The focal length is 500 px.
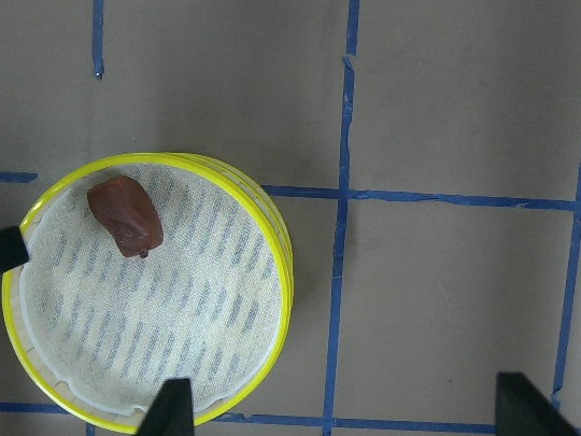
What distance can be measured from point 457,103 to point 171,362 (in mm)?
354

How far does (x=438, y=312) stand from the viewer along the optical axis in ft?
1.659

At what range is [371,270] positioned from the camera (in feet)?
1.644

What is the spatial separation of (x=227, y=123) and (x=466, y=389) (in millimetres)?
364

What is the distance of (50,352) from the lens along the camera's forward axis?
1.356ft

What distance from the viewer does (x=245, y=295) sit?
0.419m

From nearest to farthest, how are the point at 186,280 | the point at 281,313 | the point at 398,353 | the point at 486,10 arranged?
1. the point at 281,313
2. the point at 186,280
3. the point at 486,10
4. the point at 398,353

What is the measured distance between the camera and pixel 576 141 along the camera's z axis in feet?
1.571

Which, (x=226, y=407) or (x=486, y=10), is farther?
(x=486, y=10)

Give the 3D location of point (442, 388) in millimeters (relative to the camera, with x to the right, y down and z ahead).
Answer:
(157, 176, 516)

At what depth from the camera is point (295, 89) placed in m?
0.478

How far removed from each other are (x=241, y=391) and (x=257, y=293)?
0.253 ft

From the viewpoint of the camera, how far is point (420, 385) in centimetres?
51.6

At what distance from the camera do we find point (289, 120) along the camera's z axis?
482 mm

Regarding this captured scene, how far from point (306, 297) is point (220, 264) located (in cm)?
12.3

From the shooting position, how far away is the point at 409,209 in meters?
0.492

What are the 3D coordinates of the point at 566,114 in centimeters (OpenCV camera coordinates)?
(26.8, -10.0, 47.6)

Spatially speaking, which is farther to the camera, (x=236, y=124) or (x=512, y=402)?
(x=236, y=124)

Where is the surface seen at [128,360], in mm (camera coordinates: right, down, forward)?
(-137, 120, 428)

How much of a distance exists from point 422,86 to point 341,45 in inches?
3.41

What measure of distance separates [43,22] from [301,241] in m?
0.322

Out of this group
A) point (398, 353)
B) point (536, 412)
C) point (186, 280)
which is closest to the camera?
point (536, 412)

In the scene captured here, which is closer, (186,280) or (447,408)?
(186,280)
